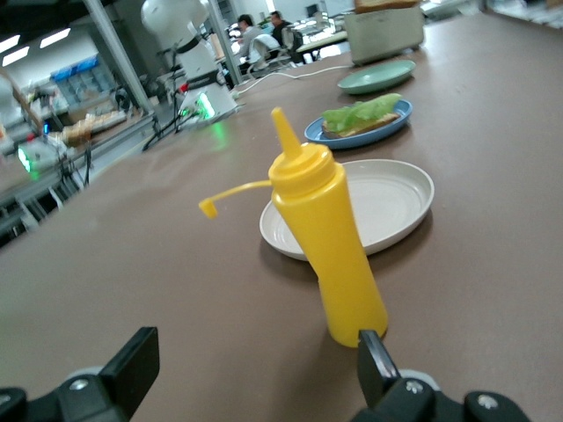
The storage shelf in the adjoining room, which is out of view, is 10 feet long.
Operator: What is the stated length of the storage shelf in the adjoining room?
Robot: The storage shelf is 10 feet long.
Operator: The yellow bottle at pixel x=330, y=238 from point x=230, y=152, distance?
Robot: 62.5 cm
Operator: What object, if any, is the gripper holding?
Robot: It is holding nothing
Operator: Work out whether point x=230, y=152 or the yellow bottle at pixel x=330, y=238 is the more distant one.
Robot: Point x=230, y=152
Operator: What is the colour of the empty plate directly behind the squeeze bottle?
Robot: White
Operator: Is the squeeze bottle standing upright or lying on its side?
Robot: Standing upright
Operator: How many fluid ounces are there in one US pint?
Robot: 16 US fluid ounces
